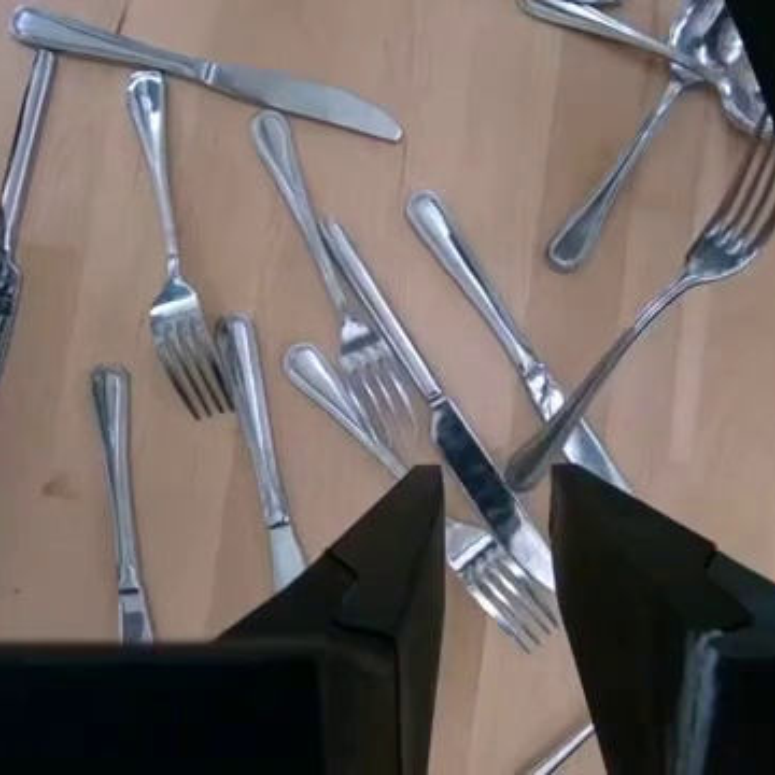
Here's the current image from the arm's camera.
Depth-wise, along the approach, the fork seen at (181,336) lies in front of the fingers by 0.250 meters.
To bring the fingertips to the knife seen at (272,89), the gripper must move 0.094 meters to the left, 0.073 meters up and 0.313 meters forward.
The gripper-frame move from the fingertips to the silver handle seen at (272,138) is 0.093 meters to the left, 0.048 meters up and 0.301 meters forward.
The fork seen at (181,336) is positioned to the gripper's left.
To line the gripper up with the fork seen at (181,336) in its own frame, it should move 0.136 meters to the left and 0.047 meters down.
